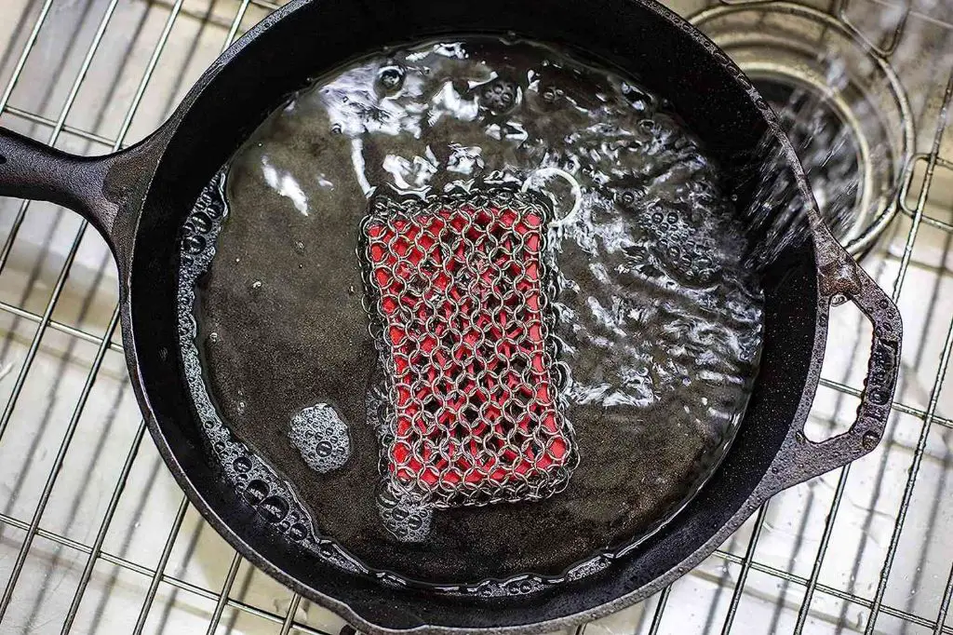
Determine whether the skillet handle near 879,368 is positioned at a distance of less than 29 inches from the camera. Yes
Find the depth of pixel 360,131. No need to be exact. About 21 inches
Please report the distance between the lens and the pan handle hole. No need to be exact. About 22 inches
